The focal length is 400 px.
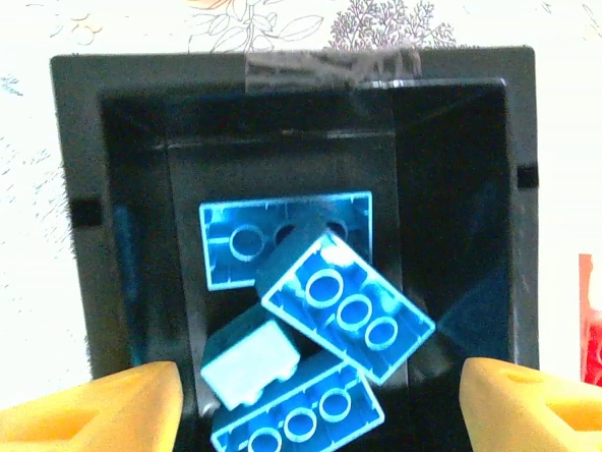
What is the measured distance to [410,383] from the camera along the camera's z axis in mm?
184

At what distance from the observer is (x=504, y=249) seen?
0.366 ft

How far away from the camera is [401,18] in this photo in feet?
0.577

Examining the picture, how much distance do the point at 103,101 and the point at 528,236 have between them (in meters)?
0.114

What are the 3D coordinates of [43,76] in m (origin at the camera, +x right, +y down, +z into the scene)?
(-0.101, -0.058, 0.158)

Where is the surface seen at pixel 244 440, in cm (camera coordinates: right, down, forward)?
(-2.2, 8.5, 15.6)

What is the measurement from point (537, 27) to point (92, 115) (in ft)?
0.653

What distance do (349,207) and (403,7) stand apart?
3.79 inches

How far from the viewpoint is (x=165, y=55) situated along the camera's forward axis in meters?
0.092

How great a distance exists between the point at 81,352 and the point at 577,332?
0.784 ft

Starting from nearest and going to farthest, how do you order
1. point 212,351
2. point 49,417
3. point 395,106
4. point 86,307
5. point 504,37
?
point 49,417, point 86,307, point 395,106, point 212,351, point 504,37

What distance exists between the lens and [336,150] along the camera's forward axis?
0.173 metres

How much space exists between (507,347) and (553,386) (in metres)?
0.043

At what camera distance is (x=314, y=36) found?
0.171 meters

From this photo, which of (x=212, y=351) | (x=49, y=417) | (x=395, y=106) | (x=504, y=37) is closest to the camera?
(x=49, y=417)

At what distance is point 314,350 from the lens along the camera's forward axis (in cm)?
16.8

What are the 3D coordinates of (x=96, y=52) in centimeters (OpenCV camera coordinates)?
(-8.1, -6.9, 16.0)

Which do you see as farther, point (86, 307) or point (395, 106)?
point (395, 106)

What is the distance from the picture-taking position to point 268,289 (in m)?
0.130

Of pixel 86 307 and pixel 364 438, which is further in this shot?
pixel 364 438

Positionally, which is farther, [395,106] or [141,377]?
[395,106]

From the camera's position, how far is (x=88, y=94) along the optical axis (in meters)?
0.089

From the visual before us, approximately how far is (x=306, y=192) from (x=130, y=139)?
3.10 inches
